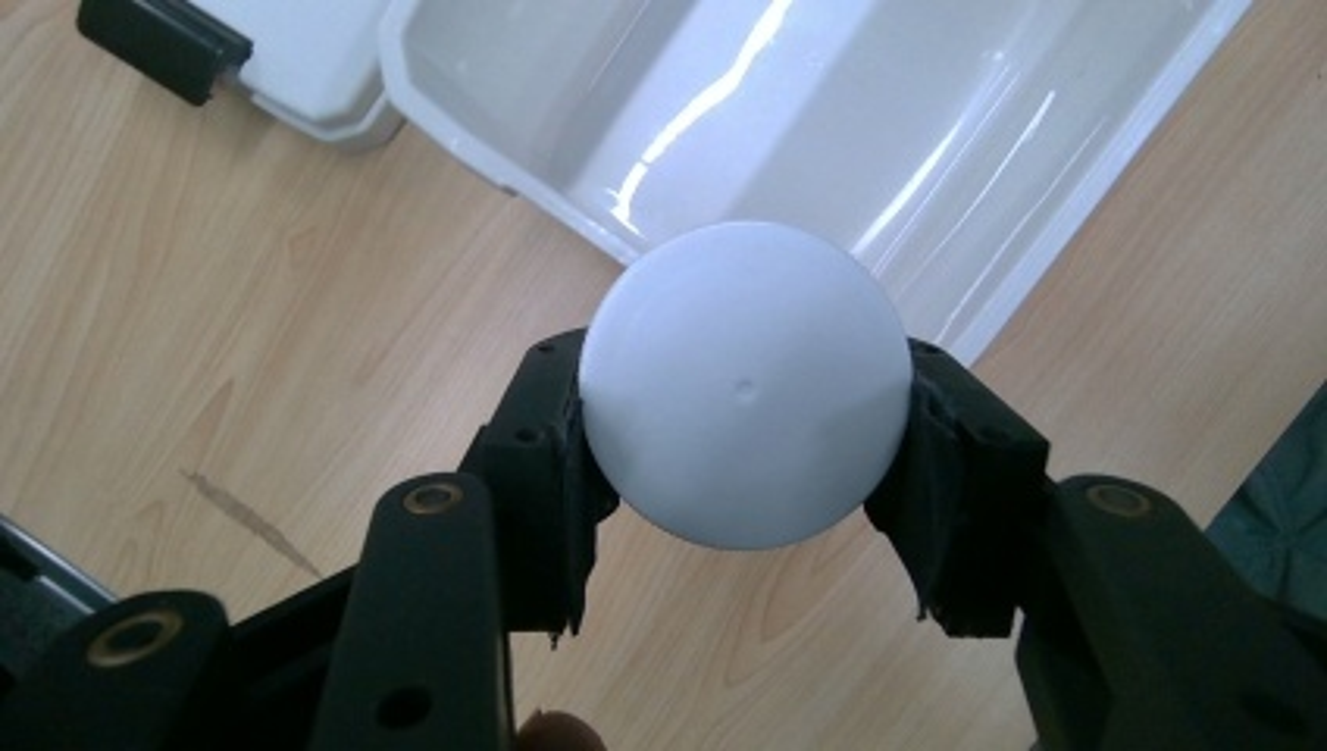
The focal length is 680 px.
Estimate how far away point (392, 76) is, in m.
0.179
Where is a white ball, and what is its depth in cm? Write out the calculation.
Location: (749, 364)
Edge pixels: (580, 386), (909, 386)
Size in pixels = 909 - 580 = 329 px
Physical size ≈ 4.4 cm
Distance = focal length · physical size / size in pixels = 680 · 4.4 / 329 = 9.1 cm
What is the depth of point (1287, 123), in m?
0.279
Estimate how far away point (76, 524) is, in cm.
33.7
